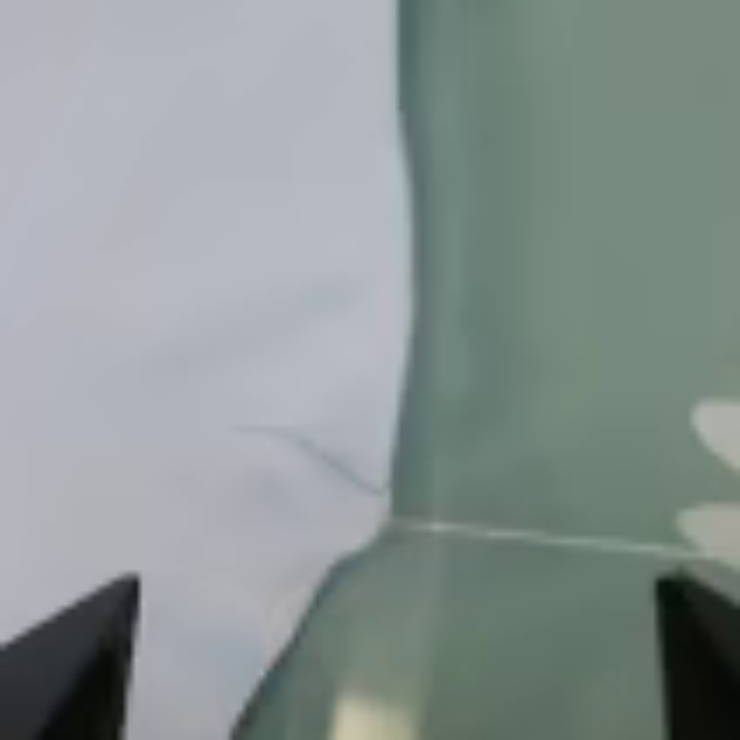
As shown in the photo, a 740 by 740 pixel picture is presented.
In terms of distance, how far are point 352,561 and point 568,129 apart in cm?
10.3

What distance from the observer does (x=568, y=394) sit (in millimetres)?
245

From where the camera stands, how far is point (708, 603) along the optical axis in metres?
0.187

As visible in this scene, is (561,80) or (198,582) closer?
(561,80)

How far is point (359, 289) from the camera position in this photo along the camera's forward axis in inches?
9.84

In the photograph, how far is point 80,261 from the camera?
0.271m

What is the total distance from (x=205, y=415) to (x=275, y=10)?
0.083 metres

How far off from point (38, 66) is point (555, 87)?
0.276 feet

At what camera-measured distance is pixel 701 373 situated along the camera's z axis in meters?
0.233

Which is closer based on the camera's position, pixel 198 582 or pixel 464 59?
pixel 464 59

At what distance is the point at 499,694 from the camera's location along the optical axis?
29.5 cm

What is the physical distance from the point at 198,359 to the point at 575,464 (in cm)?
6.7

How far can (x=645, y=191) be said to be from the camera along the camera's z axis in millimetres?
219

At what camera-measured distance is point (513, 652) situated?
0.941 ft

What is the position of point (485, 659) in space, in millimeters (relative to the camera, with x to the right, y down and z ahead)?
(21, 52, 291)

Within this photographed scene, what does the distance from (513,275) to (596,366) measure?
0.062 ft

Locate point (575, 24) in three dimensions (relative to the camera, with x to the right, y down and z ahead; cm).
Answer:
(2.7, -4.5, 20.7)

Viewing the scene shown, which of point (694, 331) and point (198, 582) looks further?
point (198, 582)

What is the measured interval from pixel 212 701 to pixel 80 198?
0.120 m

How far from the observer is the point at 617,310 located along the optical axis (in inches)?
9.15

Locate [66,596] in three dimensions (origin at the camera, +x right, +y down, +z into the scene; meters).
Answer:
(-0.062, 0.046, 0.331)
